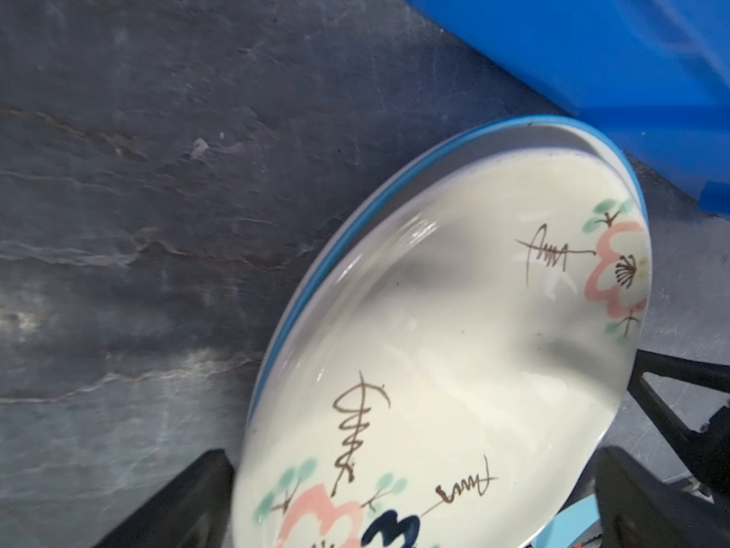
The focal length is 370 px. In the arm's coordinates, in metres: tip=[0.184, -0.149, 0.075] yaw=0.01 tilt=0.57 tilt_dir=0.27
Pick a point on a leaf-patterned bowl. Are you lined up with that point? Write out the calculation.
Leaf-patterned bowl: at (448, 366)
Where the gripper would land: (351, 401)
Error right in the picture ≈ 0.045 m
Error up in the picture ≈ -0.006 m (measured parallel to the ground, though from here the point appears above the landing spot)
Picture right, in the arm's axes = (cos(yaw), sin(yaw)) = (cos(0.01), sin(0.01)) = (1.000, 0.010)
Picture up, in the arm's axes = (-sin(yaw), cos(yaw)) = (-0.010, 1.000)
Move = error right × picture right + error up × picture up = 0.045 × (1.000, 0.010) + (-0.006) × (-0.010, 1.000) = (0.045, -0.006) m
New position = tip + move = (0.184, -0.149) + (0.045, -0.006) = (0.229, -0.155) m
Length of the move = √(0.045² + (-0.006)²) = 0.045 m
Lined up (within 0.02 m)? 0.045 ≥ 0.02, so no
